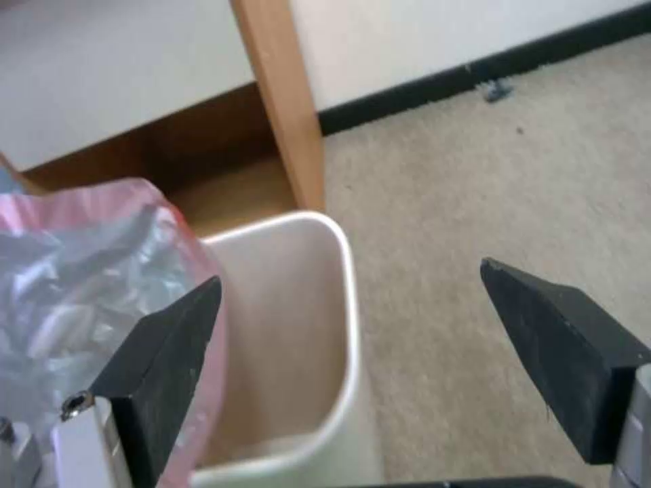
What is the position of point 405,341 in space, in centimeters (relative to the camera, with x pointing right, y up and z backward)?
(12.4, -11.2, -50.8)

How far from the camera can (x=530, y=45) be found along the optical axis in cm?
76.0

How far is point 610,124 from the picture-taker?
24.87 inches

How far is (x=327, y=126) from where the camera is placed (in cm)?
82.8

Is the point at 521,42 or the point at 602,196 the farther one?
the point at 521,42

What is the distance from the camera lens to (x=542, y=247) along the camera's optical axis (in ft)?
1.760

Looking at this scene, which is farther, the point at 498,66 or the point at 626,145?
the point at 498,66

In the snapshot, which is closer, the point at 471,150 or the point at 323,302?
the point at 323,302

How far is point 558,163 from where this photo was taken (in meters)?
0.615

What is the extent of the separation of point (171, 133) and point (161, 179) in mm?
92

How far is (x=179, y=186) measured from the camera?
744 millimetres

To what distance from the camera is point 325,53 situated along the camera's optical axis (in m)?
0.756

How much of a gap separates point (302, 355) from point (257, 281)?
94 millimetres

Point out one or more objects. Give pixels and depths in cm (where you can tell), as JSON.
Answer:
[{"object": "can", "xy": [298, 299], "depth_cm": 33.4}, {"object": "bag", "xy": [81, 271]}]

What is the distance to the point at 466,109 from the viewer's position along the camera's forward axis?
759 mm

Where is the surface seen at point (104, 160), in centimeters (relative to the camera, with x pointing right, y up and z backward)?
(-43.5, 12.4, -64.2)

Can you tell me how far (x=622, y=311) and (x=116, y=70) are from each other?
0.721 m

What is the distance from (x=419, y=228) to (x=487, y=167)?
0.591 feet
